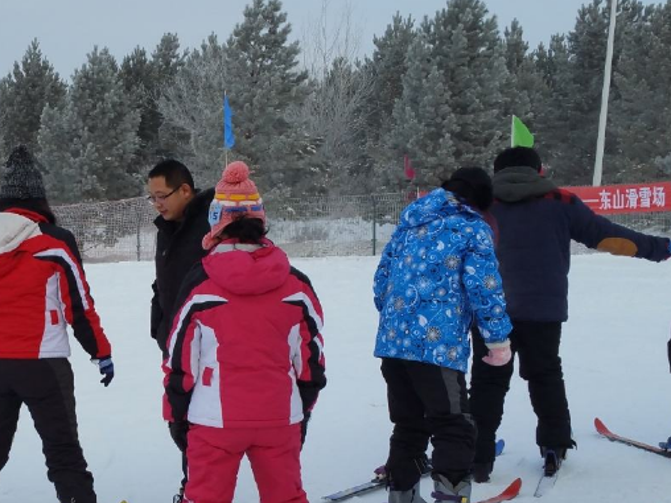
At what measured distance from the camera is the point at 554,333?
5054 millimetres

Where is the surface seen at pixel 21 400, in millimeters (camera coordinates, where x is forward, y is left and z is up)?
(3817, 1329, -631)

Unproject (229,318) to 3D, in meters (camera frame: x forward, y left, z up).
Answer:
(2.96, 0.35, -0.22)

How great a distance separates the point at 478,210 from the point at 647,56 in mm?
32180

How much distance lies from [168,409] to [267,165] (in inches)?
1062

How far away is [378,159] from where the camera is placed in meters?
33.3

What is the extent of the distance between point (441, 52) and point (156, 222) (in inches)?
1065

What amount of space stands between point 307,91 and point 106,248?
947cm

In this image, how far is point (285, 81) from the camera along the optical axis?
30.4 meters

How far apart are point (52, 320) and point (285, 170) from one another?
27.1 m

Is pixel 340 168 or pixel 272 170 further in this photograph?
pixel 340 168

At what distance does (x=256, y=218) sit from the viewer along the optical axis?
311cm

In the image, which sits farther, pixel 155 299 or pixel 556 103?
pixel 556 103

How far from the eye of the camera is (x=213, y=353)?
9.75ft

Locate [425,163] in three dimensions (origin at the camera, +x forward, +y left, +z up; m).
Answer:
(29.63, -2.90, 2.84)

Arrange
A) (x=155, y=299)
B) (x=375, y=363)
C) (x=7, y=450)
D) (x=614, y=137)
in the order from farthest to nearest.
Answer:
(x=614, y=137), (x=375, y=363), (x=155, y=299), (x=7, y=450)

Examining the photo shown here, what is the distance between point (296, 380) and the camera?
3.12m

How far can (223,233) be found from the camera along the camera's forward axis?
308 centimetres

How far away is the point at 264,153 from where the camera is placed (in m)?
30.0

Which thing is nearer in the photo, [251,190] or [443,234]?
[251,190]

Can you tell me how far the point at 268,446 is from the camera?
9.76 ft

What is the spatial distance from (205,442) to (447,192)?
1773mm

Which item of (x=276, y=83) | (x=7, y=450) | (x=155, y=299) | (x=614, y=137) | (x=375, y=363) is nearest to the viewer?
(x=7, y=450)
